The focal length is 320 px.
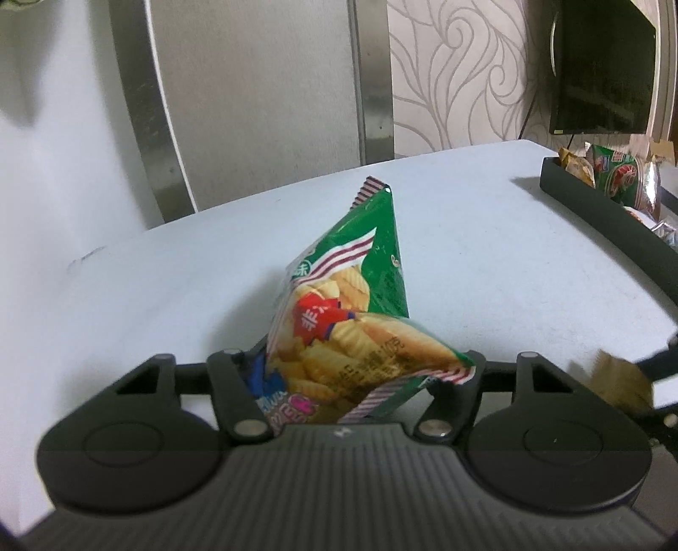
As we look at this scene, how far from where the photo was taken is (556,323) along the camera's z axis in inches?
7.26

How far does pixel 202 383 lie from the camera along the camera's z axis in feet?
0.286

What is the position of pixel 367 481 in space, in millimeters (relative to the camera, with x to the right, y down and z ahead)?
(4, 39, 46)

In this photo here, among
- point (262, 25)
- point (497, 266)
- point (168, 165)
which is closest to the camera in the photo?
point (497, 266)

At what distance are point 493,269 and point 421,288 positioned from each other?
0.066 metres

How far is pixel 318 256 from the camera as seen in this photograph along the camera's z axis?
4.49 inches

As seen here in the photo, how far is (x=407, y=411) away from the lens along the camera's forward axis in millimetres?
147

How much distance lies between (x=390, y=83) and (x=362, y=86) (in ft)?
0.150

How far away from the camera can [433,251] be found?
0.261 metres

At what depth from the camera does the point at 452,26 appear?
0.448 metres

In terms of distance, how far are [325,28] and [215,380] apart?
45.3cm

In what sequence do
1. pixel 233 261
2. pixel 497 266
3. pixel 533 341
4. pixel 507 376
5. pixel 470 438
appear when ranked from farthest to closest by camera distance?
1. pixel 233 261
2. pixel 497 266
3. pixel 533 341
4. pixel 507 376
5. pixel 470 438

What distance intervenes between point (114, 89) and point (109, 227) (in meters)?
0.233

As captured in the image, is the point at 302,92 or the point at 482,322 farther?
the point at 302,92

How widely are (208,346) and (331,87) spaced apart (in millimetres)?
384

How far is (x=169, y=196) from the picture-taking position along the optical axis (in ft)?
1.319

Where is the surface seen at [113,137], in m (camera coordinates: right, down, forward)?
(-0.352, -0.191, 0.361)

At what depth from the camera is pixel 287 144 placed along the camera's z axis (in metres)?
0.439

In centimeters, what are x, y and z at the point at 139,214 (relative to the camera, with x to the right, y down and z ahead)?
(-34.1, -8.0, 44.6)

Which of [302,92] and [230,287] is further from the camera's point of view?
[302,92]

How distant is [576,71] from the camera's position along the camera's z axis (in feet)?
1.641

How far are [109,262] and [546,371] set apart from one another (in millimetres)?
401

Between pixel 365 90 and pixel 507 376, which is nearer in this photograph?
pixel 507 376
